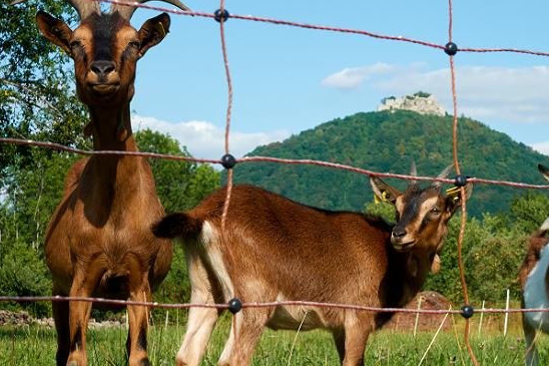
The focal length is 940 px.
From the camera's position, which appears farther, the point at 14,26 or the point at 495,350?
the point at 14,26

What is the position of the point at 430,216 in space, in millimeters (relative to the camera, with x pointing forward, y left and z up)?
(6384, -1057, -224)

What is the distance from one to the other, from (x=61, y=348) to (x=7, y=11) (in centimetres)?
1177

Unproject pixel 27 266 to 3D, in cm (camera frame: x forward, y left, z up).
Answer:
(2641, 685, -230)

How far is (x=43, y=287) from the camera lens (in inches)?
1030

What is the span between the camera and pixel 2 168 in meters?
18.1

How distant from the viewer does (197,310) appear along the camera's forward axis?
5.60 meters

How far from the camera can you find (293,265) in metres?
5.89

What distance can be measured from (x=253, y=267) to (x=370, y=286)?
3.27 feet

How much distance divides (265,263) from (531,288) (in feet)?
10.4

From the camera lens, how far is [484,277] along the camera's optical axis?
4263 cm

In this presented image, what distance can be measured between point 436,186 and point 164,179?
89.0ft

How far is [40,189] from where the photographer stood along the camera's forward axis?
64.2 feet

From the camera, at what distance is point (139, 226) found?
17.0ft

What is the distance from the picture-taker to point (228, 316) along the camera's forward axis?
34.7 feet

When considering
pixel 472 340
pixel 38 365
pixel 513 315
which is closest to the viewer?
pixel 38 365

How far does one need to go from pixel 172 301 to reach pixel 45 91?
14.9 feet

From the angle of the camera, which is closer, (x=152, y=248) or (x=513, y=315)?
(x=152, y=248)

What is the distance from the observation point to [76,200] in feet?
17.4

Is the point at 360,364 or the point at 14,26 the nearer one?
the point at 360,364

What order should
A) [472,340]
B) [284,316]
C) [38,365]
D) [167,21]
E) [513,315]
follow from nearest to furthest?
1. [167,21]
2. [284,316]
3. [38,365]
4. [472,340]
5. [513,315]

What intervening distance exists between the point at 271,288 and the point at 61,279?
4.29 ft

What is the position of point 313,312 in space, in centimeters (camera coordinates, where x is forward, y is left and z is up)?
(582, -24, -79)
